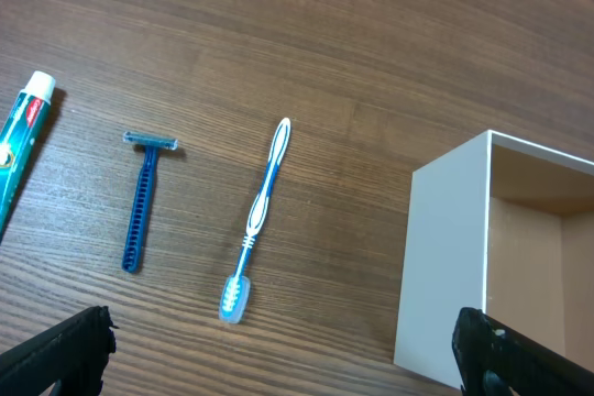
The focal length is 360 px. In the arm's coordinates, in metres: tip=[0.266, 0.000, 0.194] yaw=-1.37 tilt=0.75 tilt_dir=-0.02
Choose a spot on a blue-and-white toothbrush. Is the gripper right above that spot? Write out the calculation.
Blue-and-white toothbrush: pixel (235, 290)
Where the gripper would land: (230, 307)
Gap right in the image ≈ 0.003 m
Gap up in the image ≈ 0.013 m
Image right, in the arm's axes = (cos(yaw), sin(yaw)) = (cos(-1.37), sin(-1.37)) = (0.199, -0.980)
Image up, in the arm's axes = (-sin(yaw), cos(yaw)) = (0.980, 0.199)
Move = gap right × image right + gap up × image up = 0.003 × (0.199, -0.980) + 0.013 × (0.980, 0.199) = (0.013, 0.000) m
Target = tip + move = (0.266, 0.000) + (0.013, 0.000) = (0.279, 0.000) m
Length of the move = √(0.013² + 0.000²) = 0.013 m
Lined up (within 0.02 m)? 0.013 < 0.02, so yes
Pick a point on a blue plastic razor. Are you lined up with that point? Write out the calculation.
Blue plastic razor: pixel (153, 142)
Where the gripper would land: (230, 307)
Gap right in the image ≈ -0.071 m
Gap up in the image ≈ 0.130 m
Image right, in the arm's axes = (cos(yaw), sin(yaw)) = (cos(-1.37), sin(-1.37)) = (0.199, -0.980)
Image up, in the arm's axes = (-sin(yaw), cos(yaw)) = (0.980, 0.199)
Move = gap right × image right + gap up × image up = -0.071 × (0.199, -0.980) + 0.130 × (0.980, 0.199) = (0.113, 0.095) m
Target = tip + move = (0.266, 0.000) + (0.113, 0.095) = (0.379, 0.095) m
Length of the move = √(0.113² + 0.095²) = 0.148 m
Lined up (within 0.02 m)? 0.148 ≥ 0.02, so no
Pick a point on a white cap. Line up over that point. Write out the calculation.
White cap: pixel (40, 86)
Where the gripper would land: (230, 307)
Gap right in the image ≈ -0.161 m
Gap up in the image ≈ 0.166 m
Image right, in the arm's axes = (cos(yaw), sin(yaw)) = (cos(-1.37), sin(-1.37)) = (0.199, -0.980)
Image up, in the arm's axes = (-sin(yaw), cos(yaw)) = (0.980, 0.199)
Move = gap right × image right + gap up × image up = -0.161 × (0.199, -0.980) + 0.166 × (0.980, 0.199) = (0.131, 0.191) m
Target = tip + move = (0.266, 0.000) + (0.131, 0.191) = (0.397, 0.191) m
Length of the move = √(0.131² + 0.191²) = 0.232 m
Lined up before moving (within 0.02 m)? 0.232 ≥ 0.02, so no
